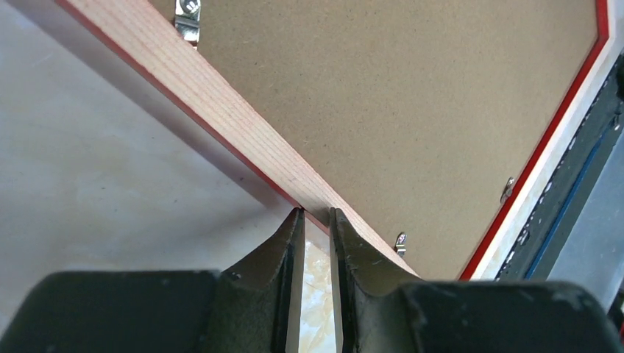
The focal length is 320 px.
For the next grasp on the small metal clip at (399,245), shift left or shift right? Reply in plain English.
To grasp the small metal clip at (399,245), the jaws have to slide right.

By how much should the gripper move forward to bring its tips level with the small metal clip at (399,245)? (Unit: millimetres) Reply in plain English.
For the fingertips to be even with the small metal clip at (399,245), the arm must advance 25 millimetres.

